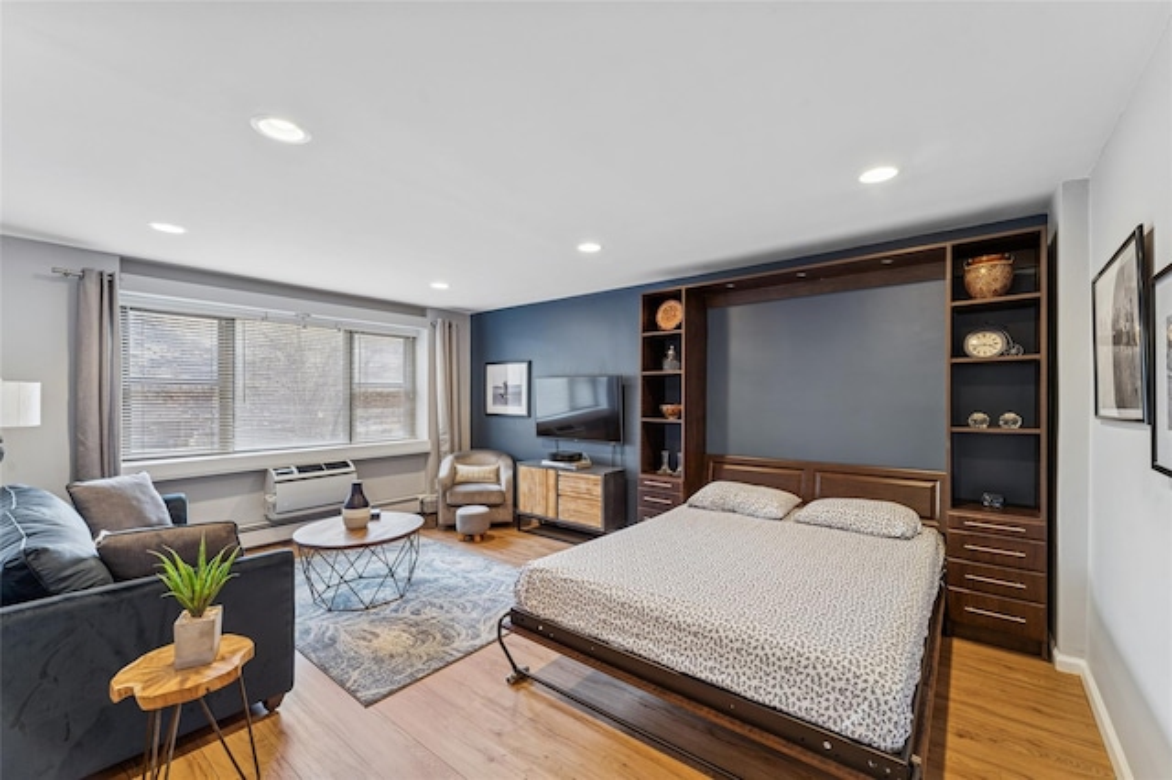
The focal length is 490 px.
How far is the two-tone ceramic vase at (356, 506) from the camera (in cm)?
354.9
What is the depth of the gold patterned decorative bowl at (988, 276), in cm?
298.2
